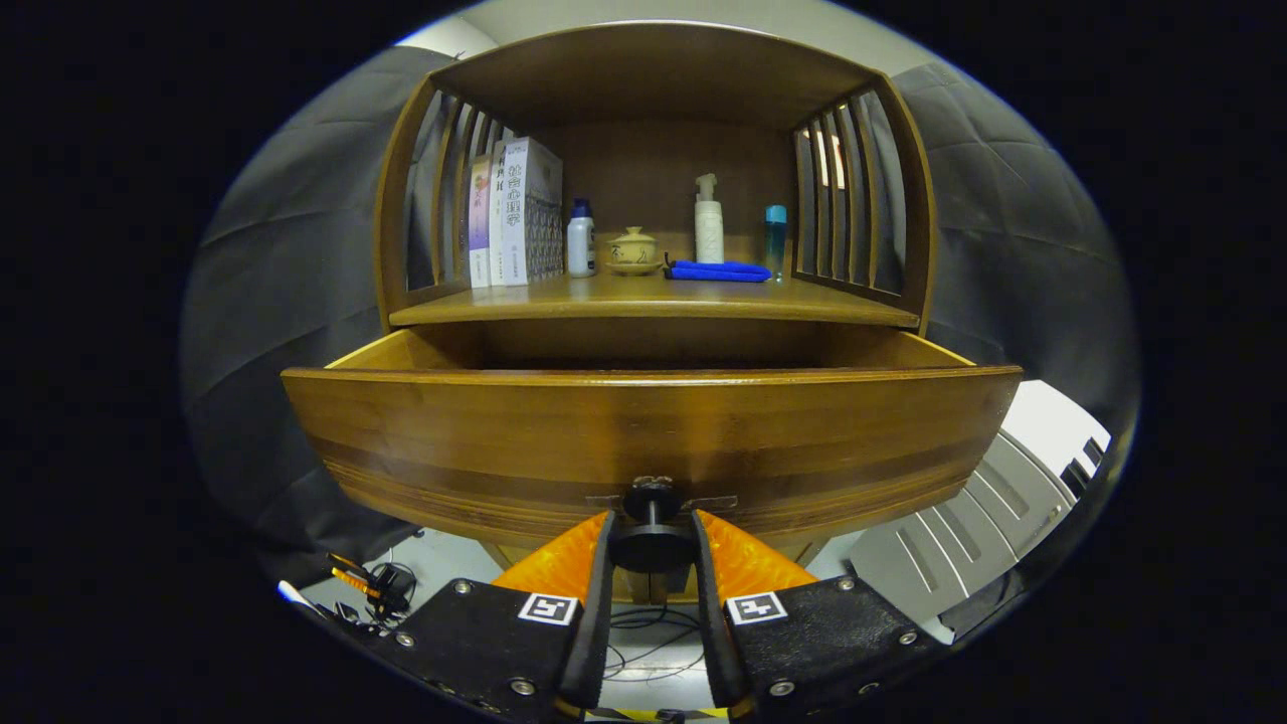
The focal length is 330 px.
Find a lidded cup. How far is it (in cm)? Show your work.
Pixel: (633, 249)
Edge pixels: (609, 251), (659, 251)
Size in pixels = 659 - 609 = 50 px
Actual size ~ 7.1 cm
Depth = focal length * actual size / size in pixels = 330 * 7.1 / 50 = 46.9 cm
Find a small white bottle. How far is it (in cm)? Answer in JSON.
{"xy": [580, 239], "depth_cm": 42.5}
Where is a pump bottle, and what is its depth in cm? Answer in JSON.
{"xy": [709, 221], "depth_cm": 44.8}
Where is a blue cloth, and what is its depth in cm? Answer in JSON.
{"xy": [719, 270], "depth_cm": 41.0}
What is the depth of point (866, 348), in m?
0.306
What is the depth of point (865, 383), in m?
0.130
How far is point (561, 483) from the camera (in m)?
0.150
